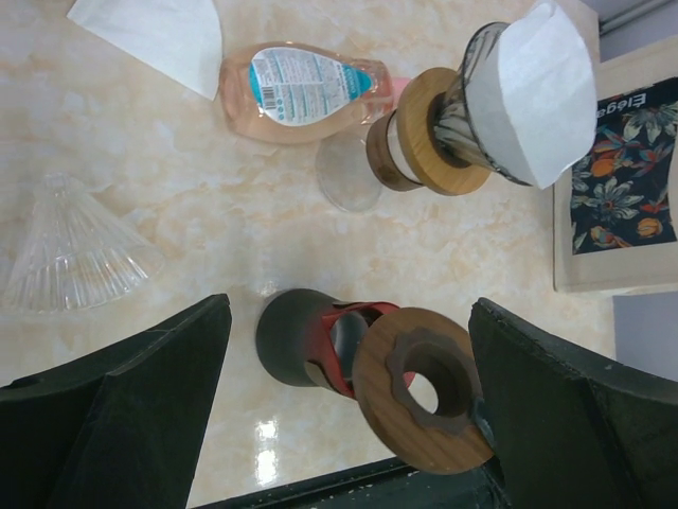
How far apart sideways are the gripper tips and the round wooden collar located at <415, 339>, and in what direction?
(A) 4.2 cm left
(B) 4.2 cm right
B

Would the hand remain short of the round wooden collar located at <415, 339> following a 10 cm forward move along its axis?
(A) No
(B) Yes
A

